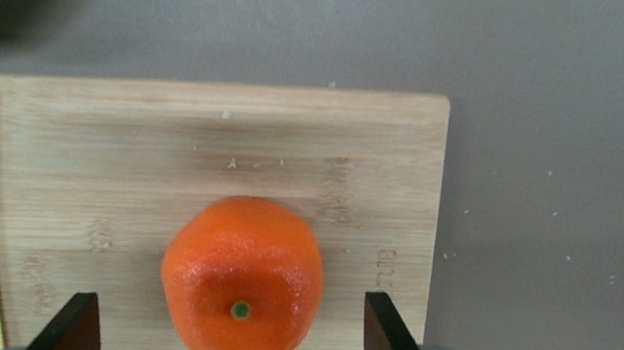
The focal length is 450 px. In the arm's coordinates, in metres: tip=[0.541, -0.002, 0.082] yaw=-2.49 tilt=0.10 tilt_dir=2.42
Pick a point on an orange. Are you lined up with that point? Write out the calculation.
Orange: pixel (242, 263)
Spot straight below the gripper: (234, 277)
Error right in the picture ≈ 0.004 m
Error up in the picture ≈ 0.005 m
Picture right, in the arm's axes = (cos(yaw), sin(yaw)) = (cos(-2.49), sin(-2.49)) = (-0.795, -0.606)
Picture up, in the arm's axes = (-sin(yaw), cos(yaw)) = (0.606, -0.795)
Move = error right × picture right + error up × picture up = 0.004 × (-0.795, -0.606) + 0.005 × (0.606, -0.795) = (0.000, -0.006) m
New position = tip + move = (0.541, -0.002) + (0.000, -0.006) = (0.541, -0.008) m
Distance to move = √(0.000² + (-0.006)²) = 0.006 m
Lined up (within 0.02 m)? 0.006 < 0.02, so yes
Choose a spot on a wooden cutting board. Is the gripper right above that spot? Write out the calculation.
Wooden cutting board: pixel (109, 162)
Spot straight below the gripper: (234, 277)
Error right in the picture ≈ -0.064 m
Error up in the picture ≈ 0.035 m
Picture right, in the arm's axes = (cos(yaw), sin(yaw)) = (cos(-2.49), sin(-2.49)) = (-0.795, -0.606)
Picture up, in the arm's axes = (-sin(yaw), cos(yaw)) = (0.606, -0.795)
Move = error right × picture right + error up × picture up = -0.064 × (-0.795, -0.606) + 0.035 × (0.606, -0.795) = (0.072, 0.011) m
New position = tip + move = (0.541, -0.002) + (0.072, 0.011) = (0.613, 0.009) m
Distance to move = √(0.072² + 0.011²) = 0.073 m
Lined up (within 0.02 m)? 0.073 ≥ 0.02, so no
